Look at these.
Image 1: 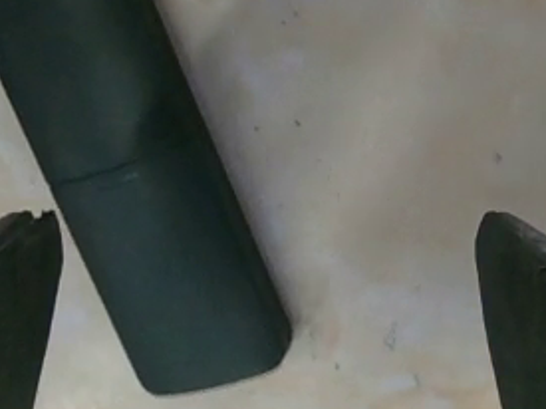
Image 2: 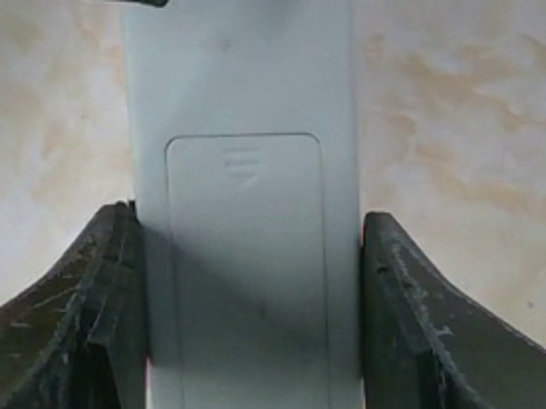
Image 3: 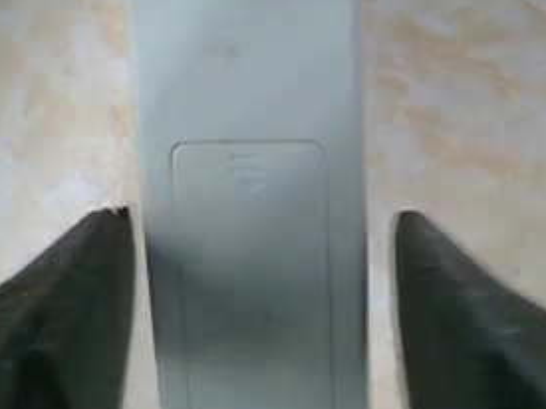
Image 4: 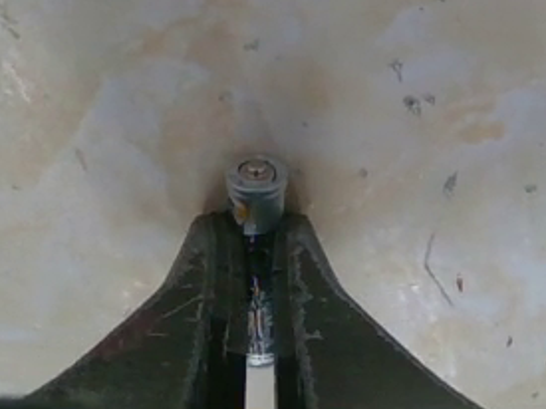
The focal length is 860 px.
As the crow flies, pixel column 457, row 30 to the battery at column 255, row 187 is 4.1 cm.
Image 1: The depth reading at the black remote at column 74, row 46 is 17.5 cm.
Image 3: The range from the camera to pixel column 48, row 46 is 38.0 cm.
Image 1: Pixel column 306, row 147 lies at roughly 18.6 cm from the camera.
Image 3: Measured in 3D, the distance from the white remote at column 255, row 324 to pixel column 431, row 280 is 3.2 cm.
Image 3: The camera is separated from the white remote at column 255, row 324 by 14.2 cm.
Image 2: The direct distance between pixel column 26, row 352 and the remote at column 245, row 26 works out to 5.8 cm.
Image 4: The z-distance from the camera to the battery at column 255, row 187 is 14.0 cm.
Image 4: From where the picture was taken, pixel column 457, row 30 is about 12.5 cm away.
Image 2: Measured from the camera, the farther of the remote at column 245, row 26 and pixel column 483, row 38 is pixel column 483, row 38.
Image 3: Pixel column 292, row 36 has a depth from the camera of 12.4 cm.
